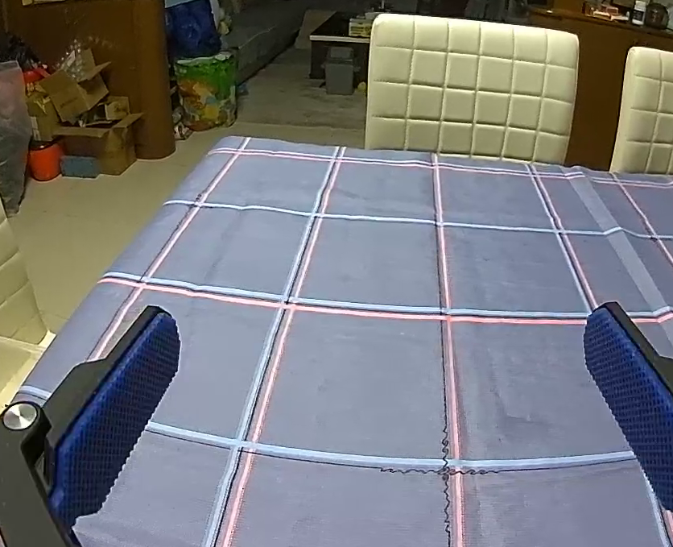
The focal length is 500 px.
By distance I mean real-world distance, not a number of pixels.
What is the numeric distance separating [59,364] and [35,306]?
48.7cm

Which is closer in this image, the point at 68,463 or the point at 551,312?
the point at 68,463

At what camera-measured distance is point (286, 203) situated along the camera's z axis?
2.087ft

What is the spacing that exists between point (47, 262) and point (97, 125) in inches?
32.26

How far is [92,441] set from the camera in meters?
0.082

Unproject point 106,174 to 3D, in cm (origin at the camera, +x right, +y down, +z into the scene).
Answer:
(-118.3, -45.6, 231.5)

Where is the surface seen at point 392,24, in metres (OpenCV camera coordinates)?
(0.094, -0.433, 0.789)

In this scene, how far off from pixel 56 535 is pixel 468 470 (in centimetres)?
32.8

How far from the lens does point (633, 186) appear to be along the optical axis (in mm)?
696

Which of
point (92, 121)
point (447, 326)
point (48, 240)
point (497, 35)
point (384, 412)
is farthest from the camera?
point (92, 121)

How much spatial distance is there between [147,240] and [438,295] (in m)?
0.336

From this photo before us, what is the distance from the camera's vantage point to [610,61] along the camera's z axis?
5.811ft

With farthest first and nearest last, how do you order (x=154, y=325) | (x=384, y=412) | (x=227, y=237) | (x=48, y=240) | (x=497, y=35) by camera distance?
(x=48, y=240) > (x=497, y=35) > (x=227, y=237) > (x=384, y=412) > (x=154, y=325)

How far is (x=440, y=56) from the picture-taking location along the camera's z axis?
81.0cm

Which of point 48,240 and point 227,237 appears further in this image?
point 48,240

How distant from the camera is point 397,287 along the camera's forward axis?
0.507 meters

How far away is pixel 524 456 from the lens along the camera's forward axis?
342 mm

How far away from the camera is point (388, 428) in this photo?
0.370 m

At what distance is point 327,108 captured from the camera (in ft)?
10.226

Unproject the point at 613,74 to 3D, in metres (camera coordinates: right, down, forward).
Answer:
(1.215, -0.831, 1.801)

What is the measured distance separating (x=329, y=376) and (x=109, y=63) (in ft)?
7.698

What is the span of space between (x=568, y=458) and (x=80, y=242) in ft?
6.456
